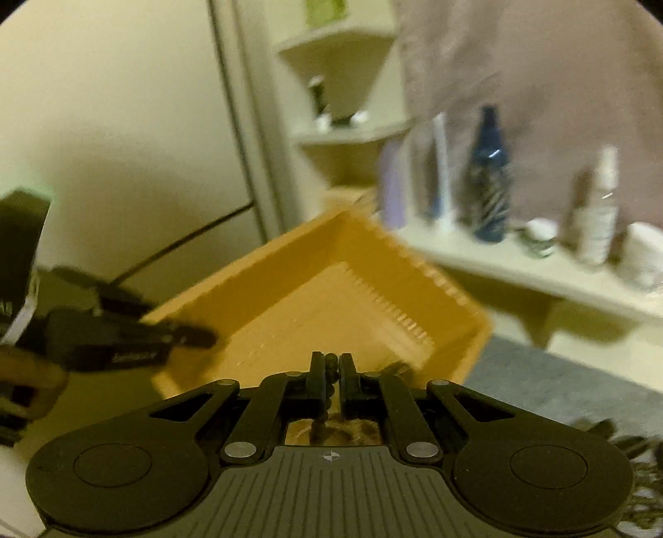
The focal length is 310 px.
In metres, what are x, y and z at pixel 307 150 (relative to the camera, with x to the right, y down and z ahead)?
(-0.030, -0.179, 0.383)

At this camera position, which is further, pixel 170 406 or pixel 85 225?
pixel 85 225

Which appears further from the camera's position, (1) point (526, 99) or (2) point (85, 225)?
(2) point (85, 225)

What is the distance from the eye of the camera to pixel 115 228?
1.231 ft

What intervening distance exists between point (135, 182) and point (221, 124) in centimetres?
17.6

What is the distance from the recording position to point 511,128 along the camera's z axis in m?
0.255

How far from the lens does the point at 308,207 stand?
1.370 feet

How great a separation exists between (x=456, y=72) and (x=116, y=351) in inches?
15.27

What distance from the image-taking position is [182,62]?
0.357 m

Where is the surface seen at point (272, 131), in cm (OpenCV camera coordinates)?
(-10.4, -27.6, 50.2)

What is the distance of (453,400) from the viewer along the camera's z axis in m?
0.073

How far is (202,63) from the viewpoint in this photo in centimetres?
38.0

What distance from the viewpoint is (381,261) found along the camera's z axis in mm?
335

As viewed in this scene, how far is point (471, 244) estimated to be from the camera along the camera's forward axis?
315mm

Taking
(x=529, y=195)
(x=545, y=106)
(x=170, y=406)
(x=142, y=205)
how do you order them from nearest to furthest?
(x=170, y=406), (x=545, y=106), (x=529, y=195), (x=142, y=205)

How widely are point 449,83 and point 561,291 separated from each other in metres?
0.247

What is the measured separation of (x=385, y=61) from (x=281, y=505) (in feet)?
1.383
